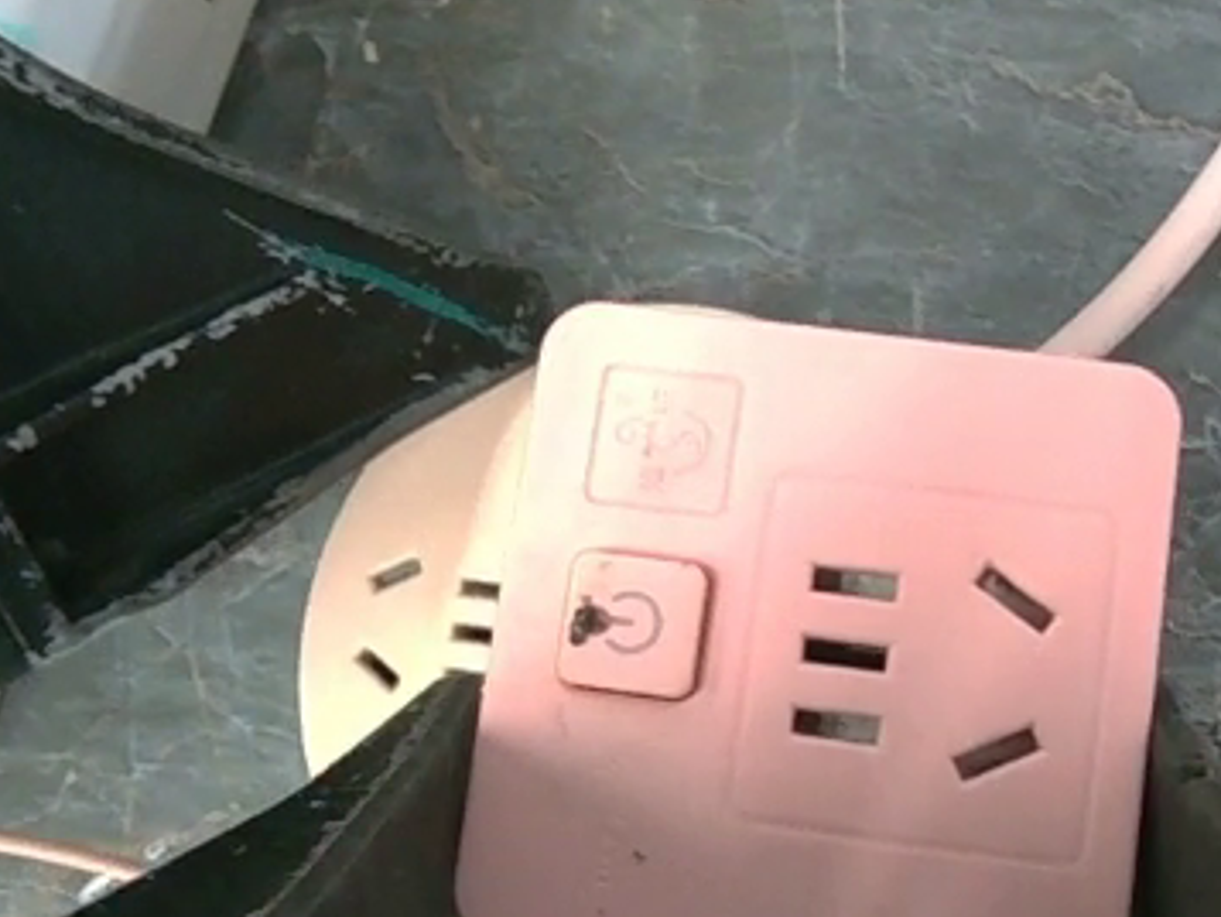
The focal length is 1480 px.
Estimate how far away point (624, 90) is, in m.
0.241
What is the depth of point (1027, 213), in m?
0.228
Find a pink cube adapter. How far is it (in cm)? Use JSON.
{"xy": [815, 716], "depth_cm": 13.0}
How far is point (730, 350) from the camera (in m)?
0.134
